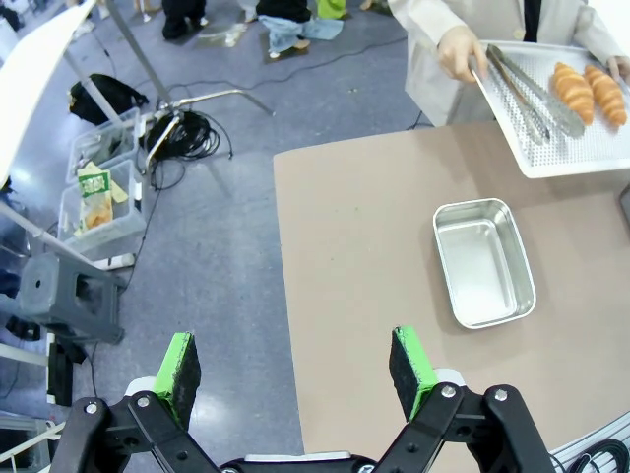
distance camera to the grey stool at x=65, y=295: 122 centimeters
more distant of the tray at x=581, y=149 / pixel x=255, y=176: Pixel x=255, y=176
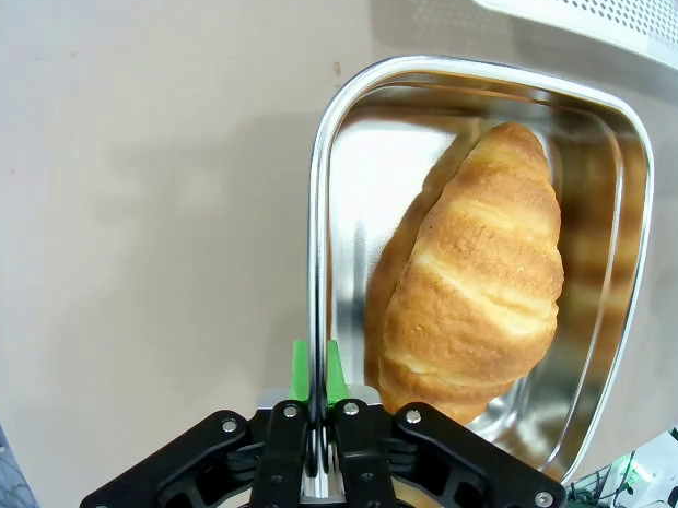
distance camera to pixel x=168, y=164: 24 centimeters
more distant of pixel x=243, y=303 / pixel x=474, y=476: Pixel x=243, y=303
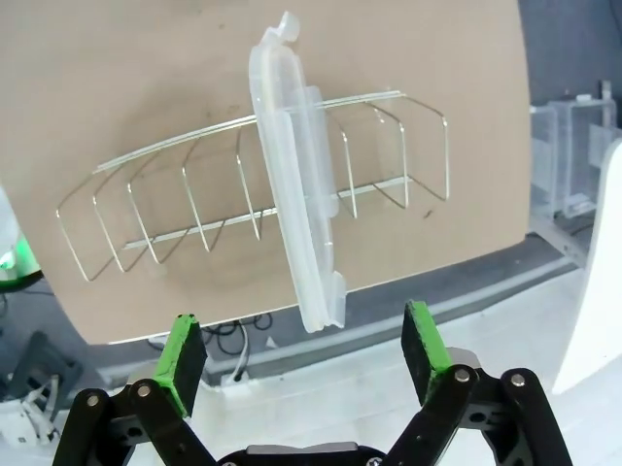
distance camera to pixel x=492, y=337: 144 centimeters
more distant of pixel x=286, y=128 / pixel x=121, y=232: Pixel x=121, y=232
